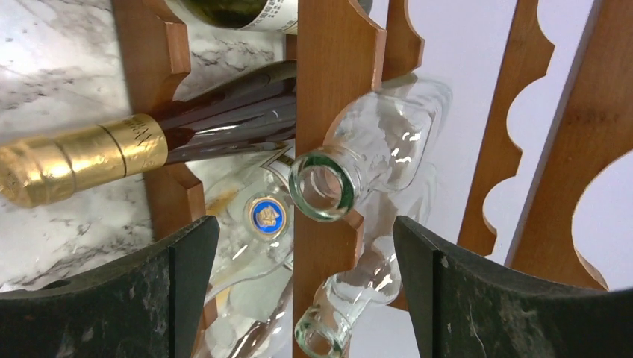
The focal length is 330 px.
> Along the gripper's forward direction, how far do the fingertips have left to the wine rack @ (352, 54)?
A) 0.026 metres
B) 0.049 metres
B
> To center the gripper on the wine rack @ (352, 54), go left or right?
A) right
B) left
A
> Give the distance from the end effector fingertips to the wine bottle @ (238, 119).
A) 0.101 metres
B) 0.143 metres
A
